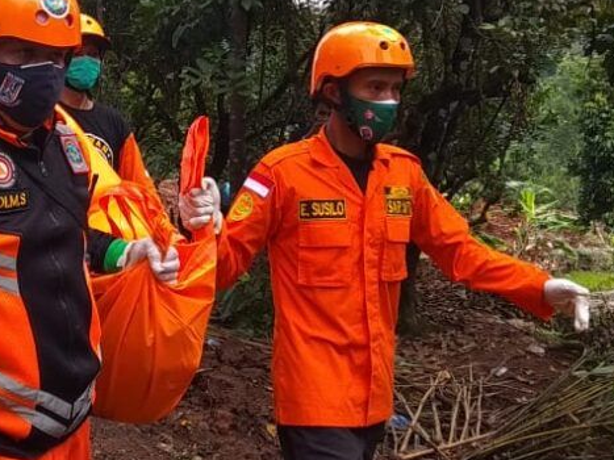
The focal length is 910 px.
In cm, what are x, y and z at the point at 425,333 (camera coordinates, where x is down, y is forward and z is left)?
(91, 833, -103)

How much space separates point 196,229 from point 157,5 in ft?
13.6

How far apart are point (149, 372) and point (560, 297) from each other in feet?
5.21

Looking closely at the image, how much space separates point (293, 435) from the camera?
3420 millimetres

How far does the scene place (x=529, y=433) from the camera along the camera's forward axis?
229 inches

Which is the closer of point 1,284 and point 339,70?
point 1,284

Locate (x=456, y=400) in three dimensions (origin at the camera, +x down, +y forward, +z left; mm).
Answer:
(1129, 6314, -982)

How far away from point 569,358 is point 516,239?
5237 millimetres

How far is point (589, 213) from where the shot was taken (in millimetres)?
13757

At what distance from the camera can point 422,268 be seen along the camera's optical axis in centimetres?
985

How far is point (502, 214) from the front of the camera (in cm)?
1601

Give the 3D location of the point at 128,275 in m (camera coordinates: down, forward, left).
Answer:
(0.13, 2.56, 0.51)

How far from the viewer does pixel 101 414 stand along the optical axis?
2.68 meters

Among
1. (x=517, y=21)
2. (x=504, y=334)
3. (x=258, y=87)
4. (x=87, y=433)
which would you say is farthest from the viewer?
(x=504, y=334)

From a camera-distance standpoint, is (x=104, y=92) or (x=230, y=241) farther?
(x=104, y=92)

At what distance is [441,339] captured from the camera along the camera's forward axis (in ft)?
26.8

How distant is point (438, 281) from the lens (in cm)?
988

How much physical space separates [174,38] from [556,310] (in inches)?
156

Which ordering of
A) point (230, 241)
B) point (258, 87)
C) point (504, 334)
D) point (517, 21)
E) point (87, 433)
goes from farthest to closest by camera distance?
point (504, 334) → point (258, 87) → point (517, 21) → point (230, 241) → point (87, 433)

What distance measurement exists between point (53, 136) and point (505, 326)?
710 cm

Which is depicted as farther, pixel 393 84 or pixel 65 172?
pixel 393 84

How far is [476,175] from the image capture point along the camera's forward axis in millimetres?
8540

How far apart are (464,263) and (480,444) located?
8.05ft
